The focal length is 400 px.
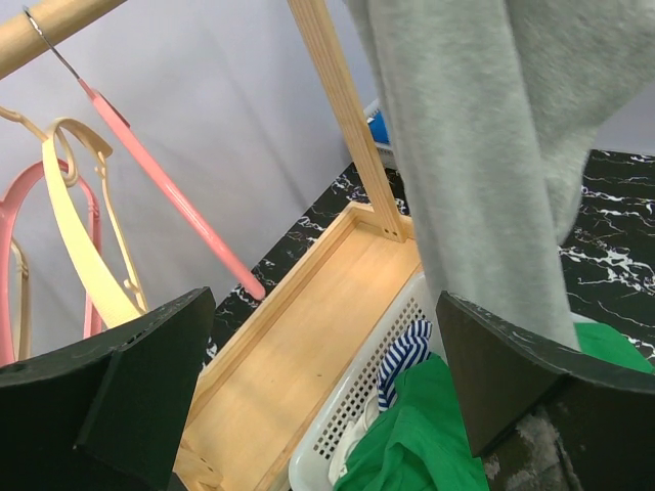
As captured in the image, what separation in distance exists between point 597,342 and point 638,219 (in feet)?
1.098

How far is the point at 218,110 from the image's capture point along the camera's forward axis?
0.722 metres

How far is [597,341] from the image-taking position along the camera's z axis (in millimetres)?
420

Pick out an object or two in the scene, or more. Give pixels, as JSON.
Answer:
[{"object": "grey cloth", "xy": [481, 153]}]

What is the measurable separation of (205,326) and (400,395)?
0.370 metres

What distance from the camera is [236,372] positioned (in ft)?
2.344

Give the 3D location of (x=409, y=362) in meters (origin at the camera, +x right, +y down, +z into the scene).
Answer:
(0.101, 0.142, 0.497)

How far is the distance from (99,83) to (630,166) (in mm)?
888

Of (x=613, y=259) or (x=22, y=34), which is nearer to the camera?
(x=22, y=34)

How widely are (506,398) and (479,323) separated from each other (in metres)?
0.022

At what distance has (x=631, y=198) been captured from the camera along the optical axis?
66.0 cm

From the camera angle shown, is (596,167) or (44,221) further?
(596,167)

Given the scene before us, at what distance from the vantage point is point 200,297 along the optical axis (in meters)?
0.137

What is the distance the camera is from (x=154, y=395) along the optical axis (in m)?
0.102

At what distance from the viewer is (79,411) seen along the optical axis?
7.1 centimetres

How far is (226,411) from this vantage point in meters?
0.671

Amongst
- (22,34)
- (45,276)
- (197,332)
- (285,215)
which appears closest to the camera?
(197,332)

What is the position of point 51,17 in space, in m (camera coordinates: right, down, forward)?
(-0.220, -0.184, 0.314)
